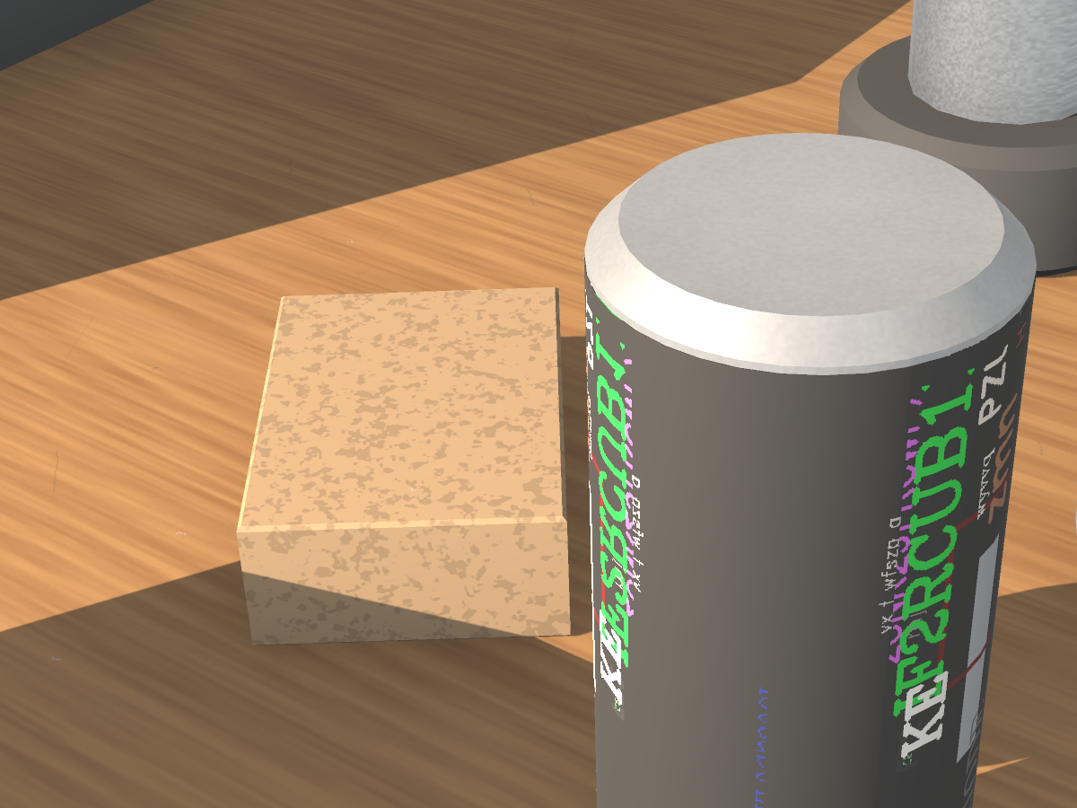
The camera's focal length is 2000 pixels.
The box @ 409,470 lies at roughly 378mm from the camera.
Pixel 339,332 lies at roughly 420mm from the camera.
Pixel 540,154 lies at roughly 549mm from the camera.
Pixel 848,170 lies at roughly 245mm from the camera.
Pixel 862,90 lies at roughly 495mm from the camera.
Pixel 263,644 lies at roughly 379mm from the camera.
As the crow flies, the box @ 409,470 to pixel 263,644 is 43mm.
